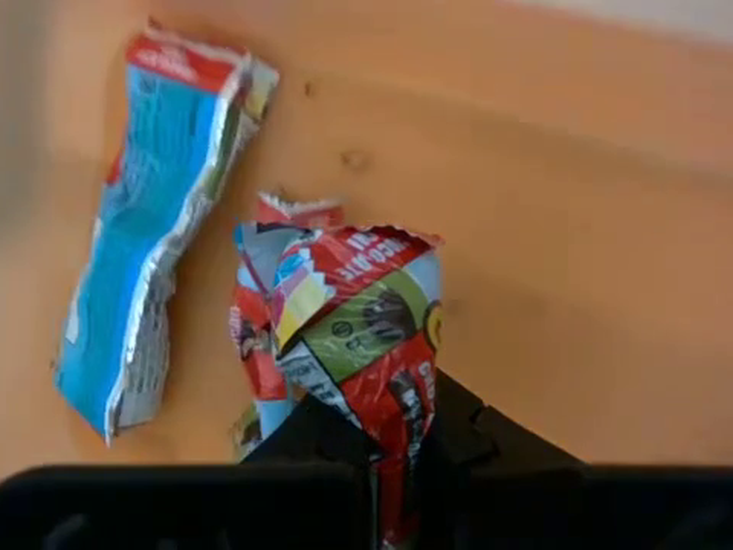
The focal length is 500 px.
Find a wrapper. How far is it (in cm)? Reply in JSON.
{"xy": [199, 84], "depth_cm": 13.1}
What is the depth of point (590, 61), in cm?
12.0
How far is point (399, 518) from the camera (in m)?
0.07
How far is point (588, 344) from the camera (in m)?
0.13
